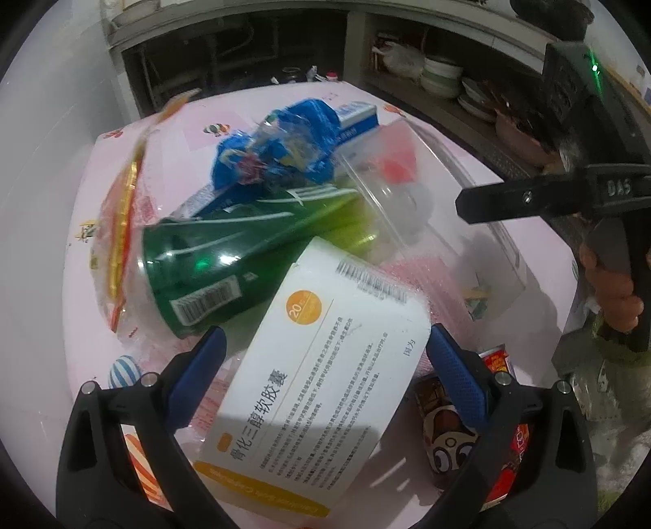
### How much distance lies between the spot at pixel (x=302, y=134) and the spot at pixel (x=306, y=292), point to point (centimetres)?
Straight line: 9.3 centimetres.

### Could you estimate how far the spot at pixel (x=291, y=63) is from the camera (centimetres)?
I'd estimate 110.5 centimetres.

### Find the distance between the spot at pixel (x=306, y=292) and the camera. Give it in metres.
That's 0.102 metres.

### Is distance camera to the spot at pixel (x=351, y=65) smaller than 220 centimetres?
Yes

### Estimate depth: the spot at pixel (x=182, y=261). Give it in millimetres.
Its depth is about 101 millimetres.

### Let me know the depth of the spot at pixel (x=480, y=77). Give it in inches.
The spot at pixel (x=480, y=77) sits about 30.2 inches away.

